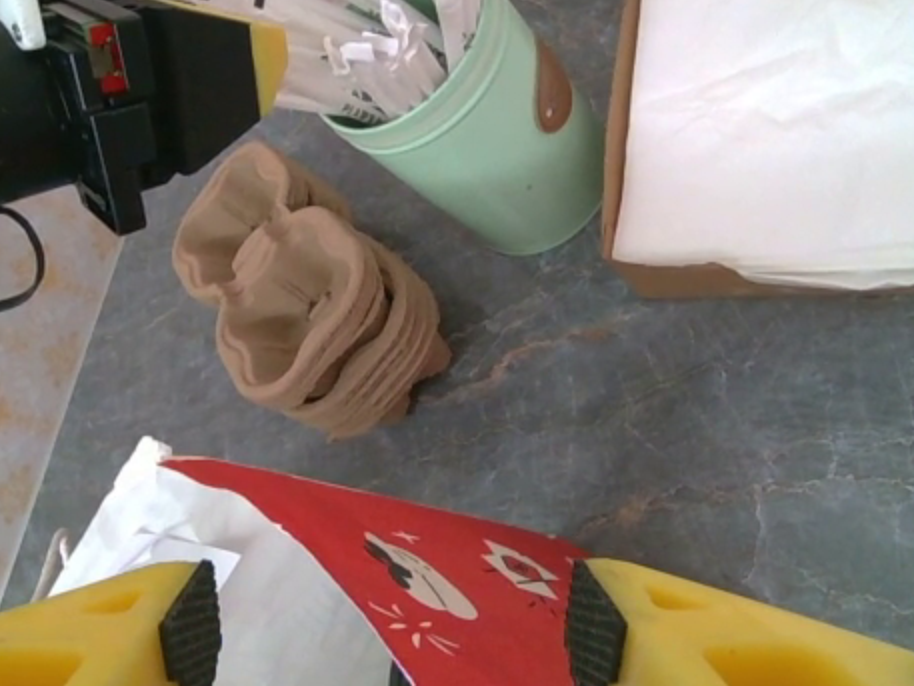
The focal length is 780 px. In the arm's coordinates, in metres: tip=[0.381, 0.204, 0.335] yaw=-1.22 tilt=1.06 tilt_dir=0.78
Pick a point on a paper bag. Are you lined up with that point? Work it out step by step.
Paper bag: pixel (471, 597)
Where the gripper would land, going straight down: (841, 657)
Gap right in the picture ≈ -0.064 m
Gap up in the picture ≈ 0.014 m
Picture right, in the arm's axes = (cos(yaw), sin(yaw)) = (cos(-1.22), sin(-1.22)) = (0.344, -0.939)
Picture up, in the arm's axes = (-sin(yaw), cos(yaw)) = (0.939, 0.344)
Move = gap right · picture right + gap up · picture up = -0.064 · (0.344, -0.939) + 0.014 · (0.939, 0.344) = (-0.009, 0.065) m
Target = tip + move = (0.381, 0.204) + (-0.009, 0.065) = (0.372, 0.269) m
Distance to move = √((-0.009)² + 0.065²) = 0.066 m
Lined up (within 0.02 m)? 0.066 ≥ 0.02, so no
